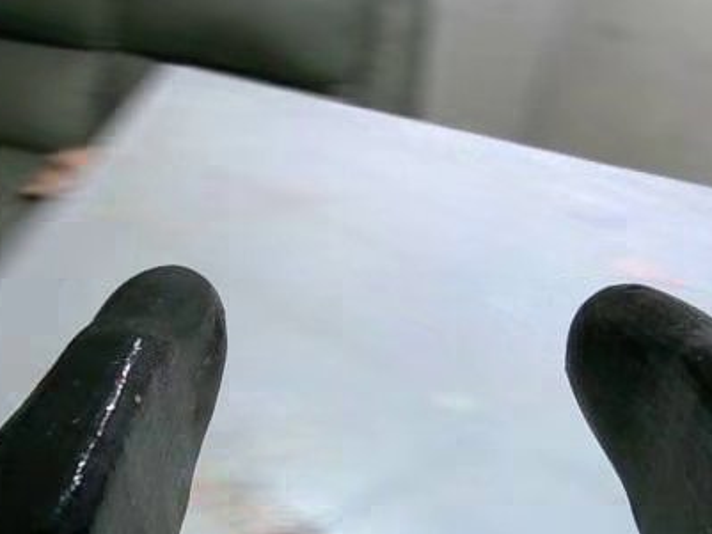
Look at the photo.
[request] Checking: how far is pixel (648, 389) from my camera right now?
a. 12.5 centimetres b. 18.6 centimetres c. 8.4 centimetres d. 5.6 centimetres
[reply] c
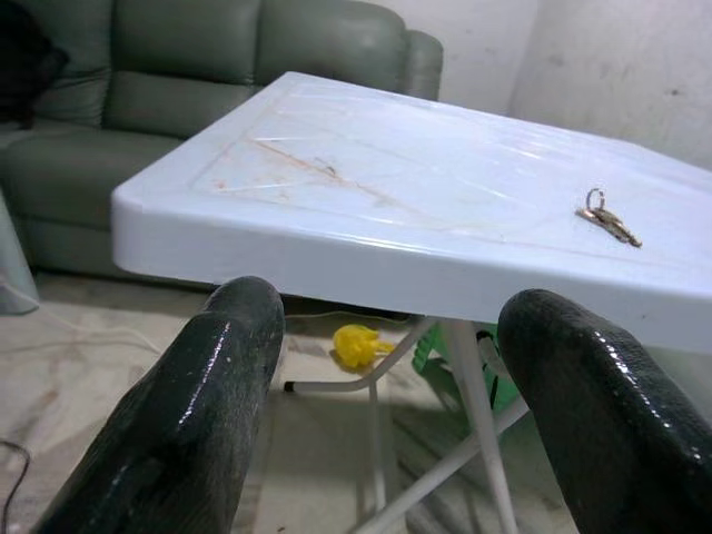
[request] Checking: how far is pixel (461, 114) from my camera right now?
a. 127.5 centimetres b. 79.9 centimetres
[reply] b
